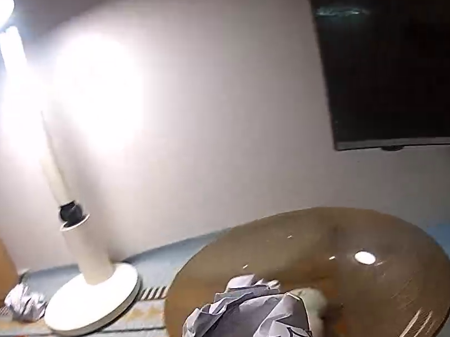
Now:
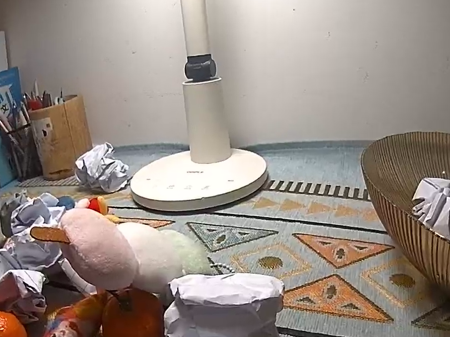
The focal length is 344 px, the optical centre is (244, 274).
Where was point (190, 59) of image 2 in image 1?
[62, 208]
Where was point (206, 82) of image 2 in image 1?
[77, 224]
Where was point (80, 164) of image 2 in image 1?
[8, 302]
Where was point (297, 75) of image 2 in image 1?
[147, 193]
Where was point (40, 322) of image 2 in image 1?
out of view
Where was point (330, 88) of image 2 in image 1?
[176, 197]
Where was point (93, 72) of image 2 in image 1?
[2, 213]
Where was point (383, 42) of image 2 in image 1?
[206, 145]
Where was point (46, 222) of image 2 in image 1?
out of view
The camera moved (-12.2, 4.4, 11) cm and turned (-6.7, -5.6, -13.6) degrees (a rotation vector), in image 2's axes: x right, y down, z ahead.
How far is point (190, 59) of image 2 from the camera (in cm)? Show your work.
In image 1: (62, 208)
Lens distortion: too large to triangulate
Depth by eye ≈ 32.8 cm
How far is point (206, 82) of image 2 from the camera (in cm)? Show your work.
In image 1: (77, 224)
Lens distortion: too large to triangulate
Depth by eye ≈ 33.5 cm
